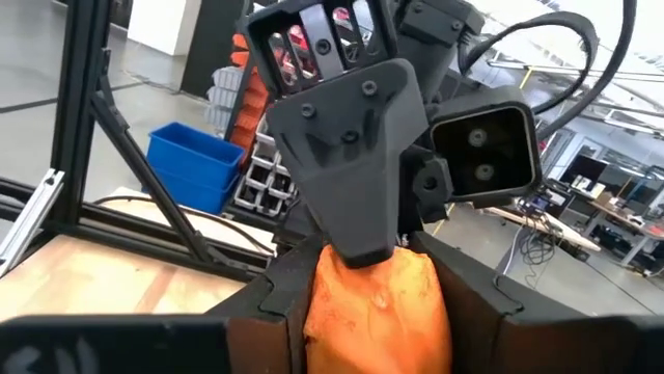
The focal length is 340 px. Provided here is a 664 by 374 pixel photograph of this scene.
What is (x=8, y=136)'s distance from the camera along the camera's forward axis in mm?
2126

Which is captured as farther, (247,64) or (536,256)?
(536,256)

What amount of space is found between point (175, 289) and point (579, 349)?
556mm

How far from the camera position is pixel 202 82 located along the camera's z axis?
418.9 centimetres

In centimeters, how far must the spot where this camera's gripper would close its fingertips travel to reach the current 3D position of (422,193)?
7.2

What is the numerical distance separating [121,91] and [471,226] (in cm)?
435.5

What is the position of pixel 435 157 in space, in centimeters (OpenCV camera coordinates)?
(5.2, -1.6, 17.1)

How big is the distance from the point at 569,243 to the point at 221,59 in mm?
4113

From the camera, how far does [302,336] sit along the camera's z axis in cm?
7.1

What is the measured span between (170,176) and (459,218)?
3.55 metres

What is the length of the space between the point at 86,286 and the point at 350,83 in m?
0.51

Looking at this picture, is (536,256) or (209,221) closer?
(209,221)

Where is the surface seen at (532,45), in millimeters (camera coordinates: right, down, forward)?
(2836, -2046, 4732)

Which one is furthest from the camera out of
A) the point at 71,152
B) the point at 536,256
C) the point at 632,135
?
the point at 632,135

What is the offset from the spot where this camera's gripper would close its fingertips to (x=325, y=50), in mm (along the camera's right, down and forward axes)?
(-14, -74, 24)

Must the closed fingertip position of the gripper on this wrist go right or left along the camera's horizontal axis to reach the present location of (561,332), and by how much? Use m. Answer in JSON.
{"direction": "right", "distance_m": 0.020}

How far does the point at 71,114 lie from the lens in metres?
0.45

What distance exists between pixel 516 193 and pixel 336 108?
0.11 meters

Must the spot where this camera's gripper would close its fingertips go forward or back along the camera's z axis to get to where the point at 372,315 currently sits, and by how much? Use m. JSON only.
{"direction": "back", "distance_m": 0.039}

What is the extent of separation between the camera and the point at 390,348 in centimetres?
6.8

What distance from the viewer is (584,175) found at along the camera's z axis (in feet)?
15.91

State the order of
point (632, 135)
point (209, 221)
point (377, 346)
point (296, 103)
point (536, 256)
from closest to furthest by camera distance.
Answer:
point (377, 346) < point (296, 103) < point (209, 221) < point (536, 256) < point (632, 135)

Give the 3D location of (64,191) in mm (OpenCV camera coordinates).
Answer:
(-396, 4, 488)

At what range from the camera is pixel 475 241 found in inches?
150.63

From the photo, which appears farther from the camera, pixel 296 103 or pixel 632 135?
pixel 632 135

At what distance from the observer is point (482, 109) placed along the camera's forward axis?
16.6 centimetres

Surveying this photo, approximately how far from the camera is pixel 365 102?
12.3 centimetres
